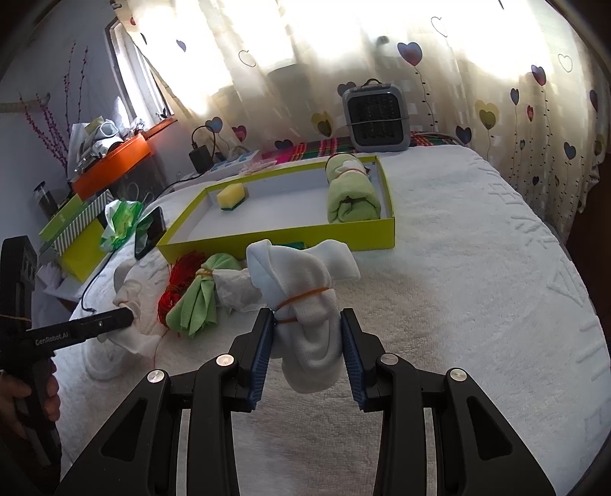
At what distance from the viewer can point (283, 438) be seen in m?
0.111

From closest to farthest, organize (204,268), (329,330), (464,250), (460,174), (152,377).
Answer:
(152,377)
(329,330)
(464,250)
(204,268)
(460,174)

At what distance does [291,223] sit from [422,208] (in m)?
0.150

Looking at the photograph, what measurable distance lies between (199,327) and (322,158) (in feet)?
1.226

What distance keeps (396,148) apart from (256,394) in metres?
0.431

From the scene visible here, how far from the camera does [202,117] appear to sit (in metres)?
0.483

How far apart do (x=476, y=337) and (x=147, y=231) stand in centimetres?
49.8

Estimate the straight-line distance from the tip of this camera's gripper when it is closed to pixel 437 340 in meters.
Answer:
0.090

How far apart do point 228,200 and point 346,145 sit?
1.007ft

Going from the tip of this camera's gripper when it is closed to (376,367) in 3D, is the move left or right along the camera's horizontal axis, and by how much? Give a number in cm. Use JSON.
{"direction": "right", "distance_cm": 2.5}

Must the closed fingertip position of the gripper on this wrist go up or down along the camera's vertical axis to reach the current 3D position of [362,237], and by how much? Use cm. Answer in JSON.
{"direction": "up", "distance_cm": 5.2}

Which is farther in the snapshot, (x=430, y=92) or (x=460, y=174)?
(x=430, y=92)

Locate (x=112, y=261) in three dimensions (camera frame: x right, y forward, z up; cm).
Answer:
(-40.3, 37.3, -1.2)

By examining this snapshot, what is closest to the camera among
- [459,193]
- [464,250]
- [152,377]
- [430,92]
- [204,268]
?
[152,377]

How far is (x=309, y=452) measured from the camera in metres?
0.101

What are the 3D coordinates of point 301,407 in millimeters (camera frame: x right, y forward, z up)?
(-2, 125, -95)

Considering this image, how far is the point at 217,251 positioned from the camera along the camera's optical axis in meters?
0.241

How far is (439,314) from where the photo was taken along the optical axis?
14.4 cm

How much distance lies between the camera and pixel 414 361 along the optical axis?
12.7 cm

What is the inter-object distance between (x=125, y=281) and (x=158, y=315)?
0.200ft

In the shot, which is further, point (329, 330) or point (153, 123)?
point (153, 123)

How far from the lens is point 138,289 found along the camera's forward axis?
207mm

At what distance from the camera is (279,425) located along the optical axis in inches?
4.65

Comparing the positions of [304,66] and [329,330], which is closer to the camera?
[329,330]

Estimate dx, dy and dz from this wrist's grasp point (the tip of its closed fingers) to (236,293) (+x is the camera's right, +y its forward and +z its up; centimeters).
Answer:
(-5.5, 5.5, 0.6)

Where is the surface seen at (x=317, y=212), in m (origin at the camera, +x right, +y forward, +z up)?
(0.016, 0.268, 0.050)

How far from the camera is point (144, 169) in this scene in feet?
1.926
